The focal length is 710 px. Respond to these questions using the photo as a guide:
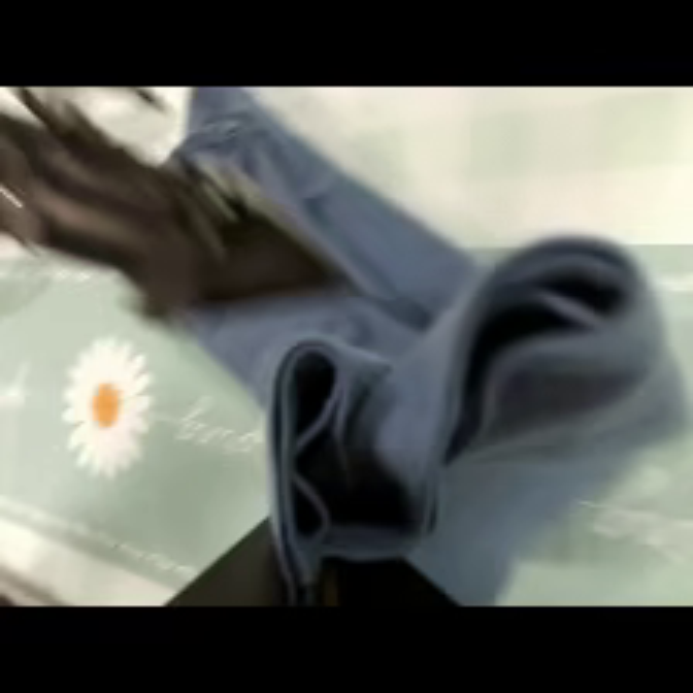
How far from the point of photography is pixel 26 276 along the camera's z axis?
2.329ft

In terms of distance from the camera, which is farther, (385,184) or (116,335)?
(116,335)

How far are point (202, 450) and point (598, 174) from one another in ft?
1.09

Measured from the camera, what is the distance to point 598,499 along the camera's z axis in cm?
37.0

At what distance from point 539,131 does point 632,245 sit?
0.09 meters

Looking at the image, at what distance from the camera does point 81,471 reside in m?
0.64

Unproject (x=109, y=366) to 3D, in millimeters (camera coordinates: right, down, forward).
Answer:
(-169, -16, 626)

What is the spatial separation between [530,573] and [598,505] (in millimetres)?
53

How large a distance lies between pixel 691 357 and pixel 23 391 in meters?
0.59

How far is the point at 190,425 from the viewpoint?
1.837 ft

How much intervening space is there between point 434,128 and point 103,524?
1.380ft

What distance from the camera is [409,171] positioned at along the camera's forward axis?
1.481 ft

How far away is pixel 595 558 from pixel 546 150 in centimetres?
22.5

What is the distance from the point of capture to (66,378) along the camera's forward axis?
66.4cm

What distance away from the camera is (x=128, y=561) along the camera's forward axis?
1.957 feet

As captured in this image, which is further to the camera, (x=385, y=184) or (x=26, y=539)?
(x=26, y=539)

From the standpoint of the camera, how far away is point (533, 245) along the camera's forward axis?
40.0 cm

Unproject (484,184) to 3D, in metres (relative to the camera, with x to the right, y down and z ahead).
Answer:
(0.109, -0.119, 0.421)

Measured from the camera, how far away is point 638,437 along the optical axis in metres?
0.35

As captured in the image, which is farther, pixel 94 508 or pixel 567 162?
pixel 94 508

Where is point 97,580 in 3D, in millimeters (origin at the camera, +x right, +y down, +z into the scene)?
(-178, 171, 620)
